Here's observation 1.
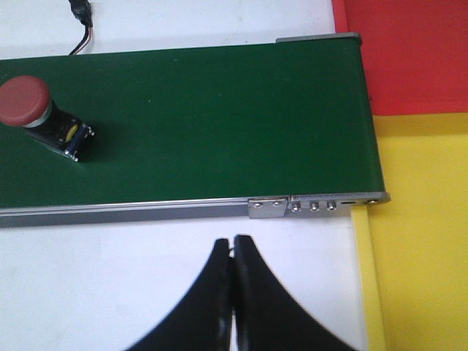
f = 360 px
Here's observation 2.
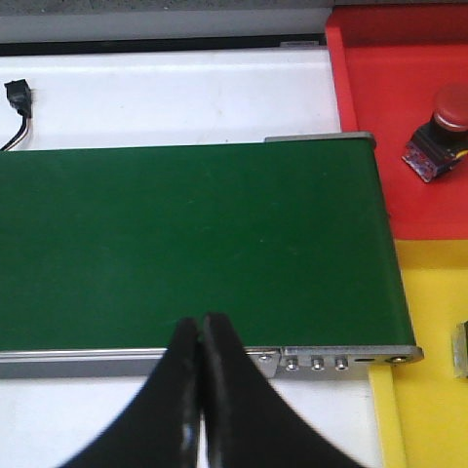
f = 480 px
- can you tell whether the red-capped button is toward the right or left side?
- right
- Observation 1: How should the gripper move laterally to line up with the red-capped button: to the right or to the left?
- left
